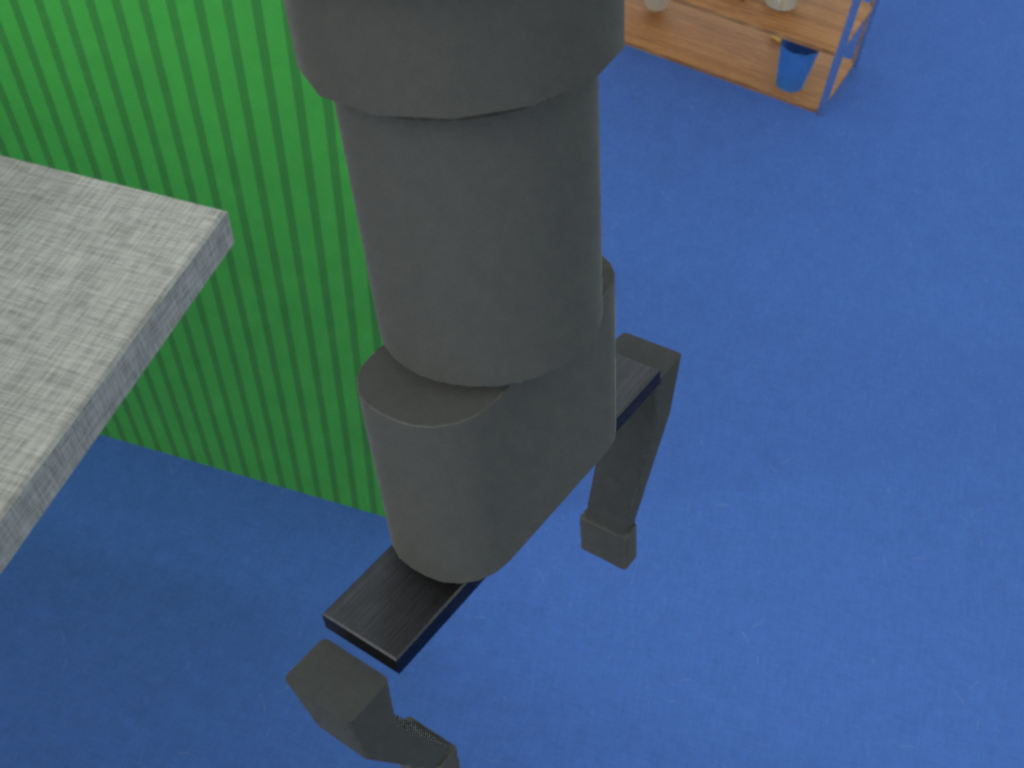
(1) how far is the surface at <381, 319> from the surface at <646, 539> in real life
Answer in centimeters.
Solution: 134.3 centimetres
(2) Range to the surface at <381, 319> (centimeters)?
Solution: 22.4 centimetres
(3) Depth of the surface at <26, 321> from the viewer (centimeters)?
Solution: 57.7 centimetres
(4) In this picture, how far from the camera is the surface at <646, 539> (centimeters)?
Solution: 152.6 centimetres
(5) How far from the surface at <619, 559> is the surface at <591, 561> (centimeters)?
Solution: 117.5 centimetres
(6) is the surface at <591, 561> behind the surface at <398, 747> depth-wise
Solution: yes
(7) What's the distance from my viewpoint to the surface at <765, 21> (centimeters)?
Solution: 215.5 centimetres
